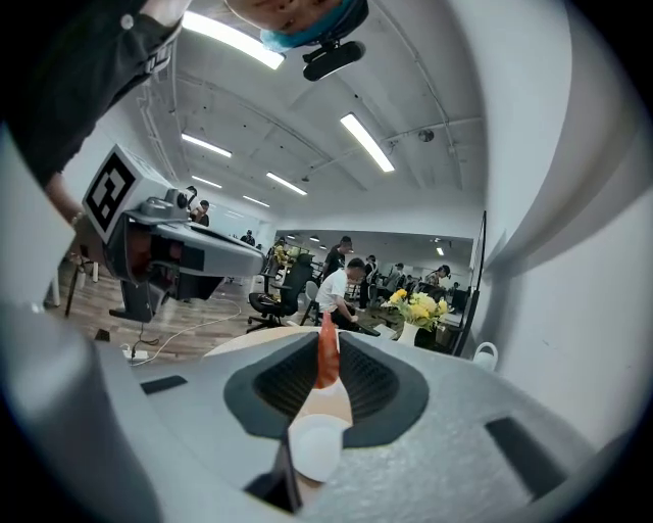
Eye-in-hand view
Query: Can you tell how far the surface at 431,182 is from the camera?
Options: 2.63 metres | 4.08 metres
Result: 2.63 metres
Query: What distance is the surface at 197,172 from the camera at?
Options: 4.80 metres | 9.32 metres
Result: 4.80 metres
Query: If I'm looking through this camera, how far away is the surface at 445,165?
Options: 0.51 metres | 1.02 metres | 2.04 metres | 4.08 metres
Result: 2.04 metres
Query: What's the camera depth reading for the surface at 247,159?
Options: 4.24 metres | 7.05 metres | 11.73 metres
Result: 4.24 metres
